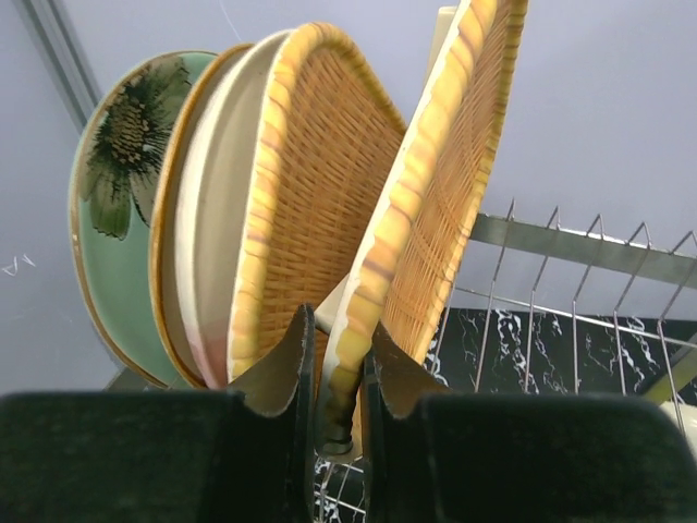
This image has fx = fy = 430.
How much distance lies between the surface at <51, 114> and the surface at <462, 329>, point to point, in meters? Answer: 0.632
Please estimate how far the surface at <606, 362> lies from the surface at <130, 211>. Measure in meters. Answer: 0.701
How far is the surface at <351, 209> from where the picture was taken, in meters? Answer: 0.257
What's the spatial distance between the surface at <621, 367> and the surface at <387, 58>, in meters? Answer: 0.559
